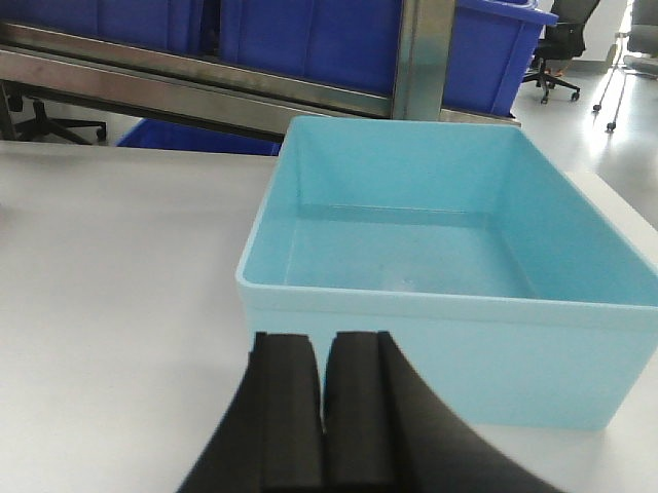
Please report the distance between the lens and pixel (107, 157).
~70.1 cm
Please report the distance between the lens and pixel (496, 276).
~45.4 cm
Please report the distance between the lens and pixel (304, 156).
~54.5 cm
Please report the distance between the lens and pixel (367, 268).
~46.1 cm
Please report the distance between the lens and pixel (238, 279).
~25.9 cm
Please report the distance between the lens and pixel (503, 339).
~27.2 cm
